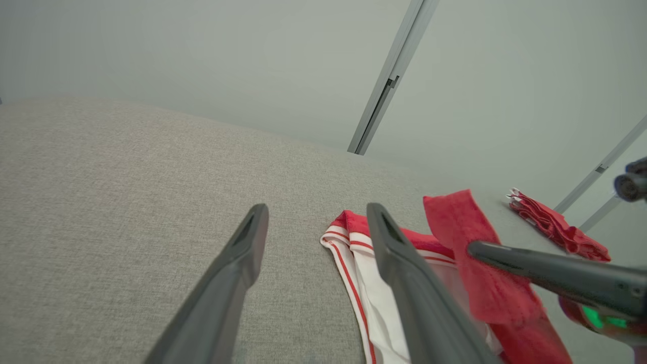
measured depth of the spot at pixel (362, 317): 7.7 inches.
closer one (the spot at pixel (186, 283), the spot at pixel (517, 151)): The spot at pixel (186, 283).
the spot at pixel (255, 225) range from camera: 3.6 inches.
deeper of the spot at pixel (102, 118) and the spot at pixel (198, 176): The spot at pixel (102, 118).
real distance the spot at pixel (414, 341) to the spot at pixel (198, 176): 10.5 inches.
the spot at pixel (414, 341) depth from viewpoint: 2.4 inches.
